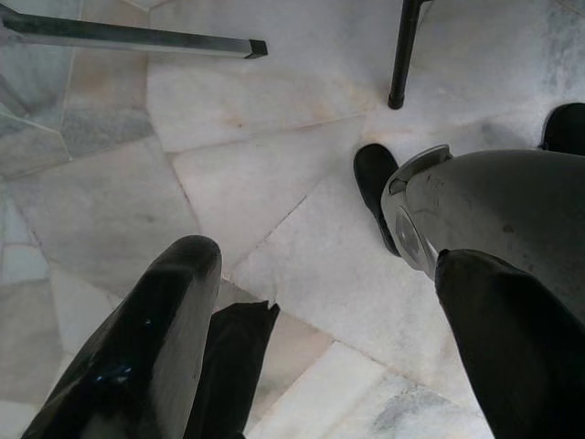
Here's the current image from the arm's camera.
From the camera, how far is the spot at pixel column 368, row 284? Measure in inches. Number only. 25.6
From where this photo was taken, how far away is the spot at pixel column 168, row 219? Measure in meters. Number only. 0.674
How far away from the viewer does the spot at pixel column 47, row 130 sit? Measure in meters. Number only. 0.664
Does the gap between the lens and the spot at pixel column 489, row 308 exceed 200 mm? No.
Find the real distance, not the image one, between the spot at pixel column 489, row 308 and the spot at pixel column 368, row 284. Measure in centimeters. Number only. 58.7
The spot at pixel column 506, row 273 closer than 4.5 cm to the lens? No.
